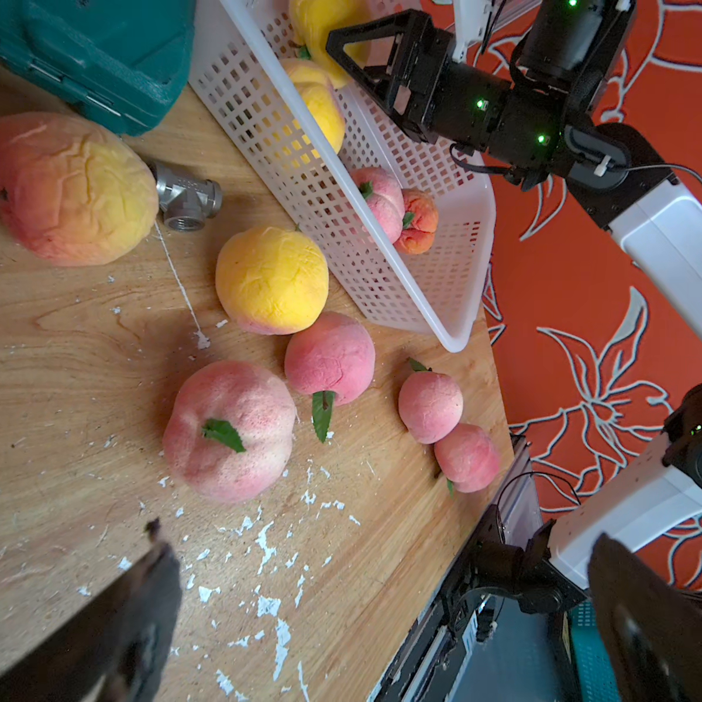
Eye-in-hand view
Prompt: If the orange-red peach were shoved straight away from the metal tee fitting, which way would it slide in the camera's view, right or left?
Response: left

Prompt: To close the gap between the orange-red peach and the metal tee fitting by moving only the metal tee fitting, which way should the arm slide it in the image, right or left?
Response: left

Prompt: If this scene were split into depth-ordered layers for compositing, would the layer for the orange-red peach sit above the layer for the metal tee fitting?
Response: yes

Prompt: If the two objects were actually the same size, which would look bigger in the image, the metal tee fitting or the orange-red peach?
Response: the orange-red peach

